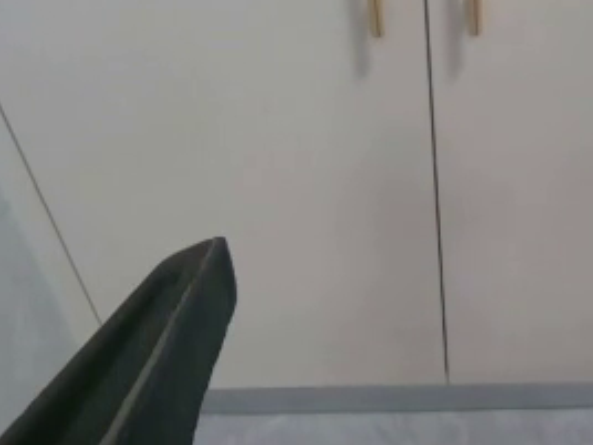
| estimated depth of the spot at x=465, y=257 (centimeters) | 78.4 |
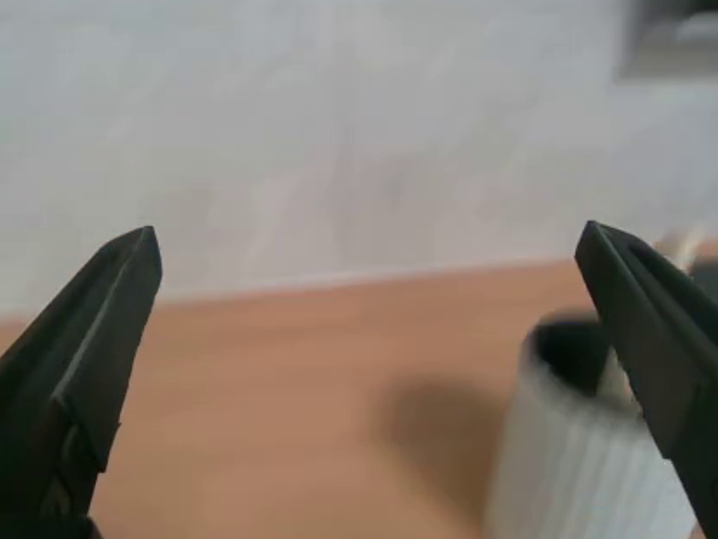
| estimated depth of the holder at x=585, y=470 (centimeters) | 38.2 |
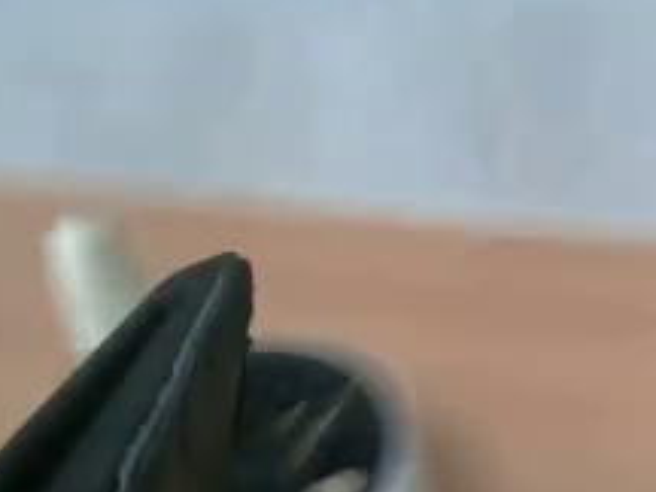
| estimated depth of the spot at x=129, y=50 (centimeters) | 96.6 |
